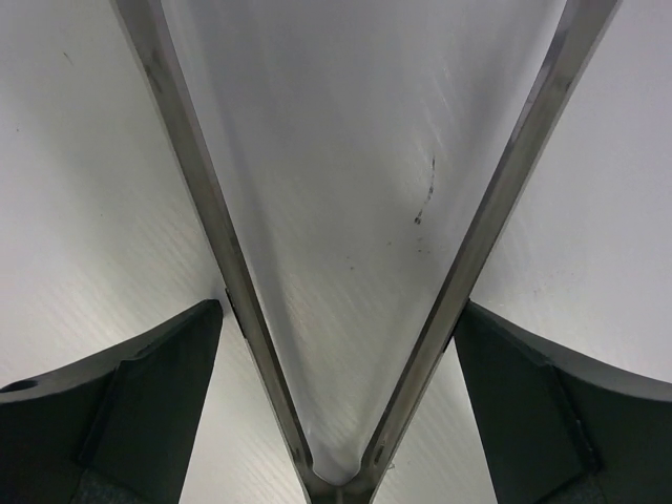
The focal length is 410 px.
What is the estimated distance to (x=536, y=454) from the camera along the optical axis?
8.8 cm

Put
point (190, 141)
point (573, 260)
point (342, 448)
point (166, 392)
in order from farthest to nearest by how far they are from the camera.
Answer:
point (342, 448)
point (573, 260)
point (190, 141)
point (166, 392)

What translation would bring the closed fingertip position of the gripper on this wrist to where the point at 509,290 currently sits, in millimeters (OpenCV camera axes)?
(64, -7, 2)

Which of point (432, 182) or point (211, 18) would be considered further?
point (432, 182)

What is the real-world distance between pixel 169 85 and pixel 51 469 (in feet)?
0.327

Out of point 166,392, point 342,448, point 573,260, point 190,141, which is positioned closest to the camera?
point 166,392

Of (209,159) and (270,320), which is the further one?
(270,320)

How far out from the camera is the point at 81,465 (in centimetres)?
7.0

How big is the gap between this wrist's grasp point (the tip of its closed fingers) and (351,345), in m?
0.019

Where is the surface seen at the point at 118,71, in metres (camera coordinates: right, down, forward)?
(-0.064, -0.053, 0.117)

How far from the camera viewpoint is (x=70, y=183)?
0.129 metres

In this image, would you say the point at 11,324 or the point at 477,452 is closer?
the point at 11,324

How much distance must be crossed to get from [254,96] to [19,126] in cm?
7.1

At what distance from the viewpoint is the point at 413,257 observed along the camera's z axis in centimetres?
14.5

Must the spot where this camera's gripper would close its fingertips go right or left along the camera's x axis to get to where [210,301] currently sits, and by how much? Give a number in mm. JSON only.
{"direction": "left", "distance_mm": 44}

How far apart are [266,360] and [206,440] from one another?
0.052 m

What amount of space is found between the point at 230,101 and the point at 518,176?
93 mm

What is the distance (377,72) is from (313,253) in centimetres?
6.1

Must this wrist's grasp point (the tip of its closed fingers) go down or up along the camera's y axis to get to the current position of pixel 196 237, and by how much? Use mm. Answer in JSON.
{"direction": "up", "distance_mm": 26}

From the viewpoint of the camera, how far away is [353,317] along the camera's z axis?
154 mm

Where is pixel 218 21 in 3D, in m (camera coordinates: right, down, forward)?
(-0.034, -0.065, 0.113)

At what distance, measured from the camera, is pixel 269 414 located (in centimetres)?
17.2

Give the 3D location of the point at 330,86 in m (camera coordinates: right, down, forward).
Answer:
(-0.003, -0.050, 0.121)

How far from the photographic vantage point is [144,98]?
0.120m

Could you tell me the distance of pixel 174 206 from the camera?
134 mm

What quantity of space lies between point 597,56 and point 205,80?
115 millimetres

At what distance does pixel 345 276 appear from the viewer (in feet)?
0.482
